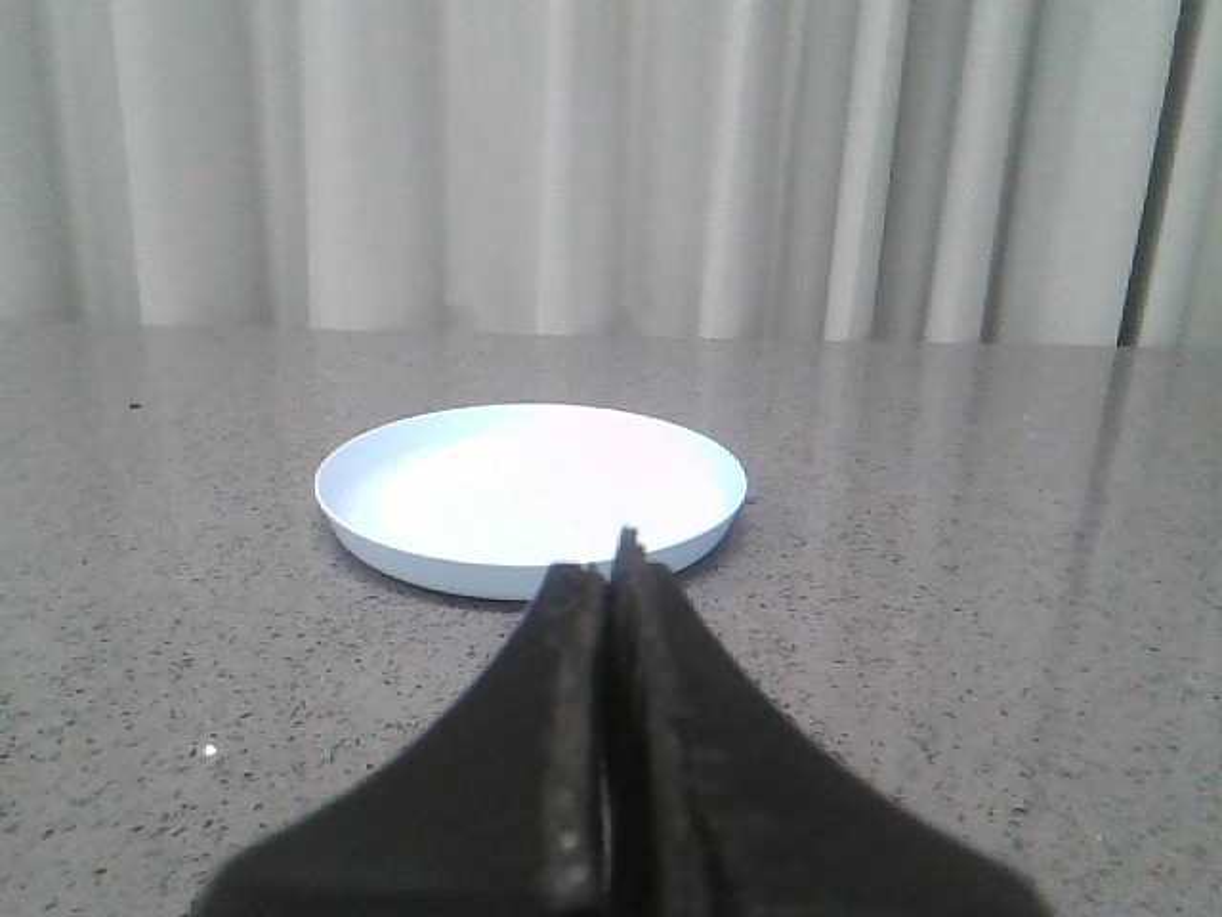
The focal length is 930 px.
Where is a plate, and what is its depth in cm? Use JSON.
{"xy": [461, 501], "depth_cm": 42.3}
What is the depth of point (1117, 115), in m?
0.727
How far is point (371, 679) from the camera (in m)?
0.291
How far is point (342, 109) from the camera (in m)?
0.682
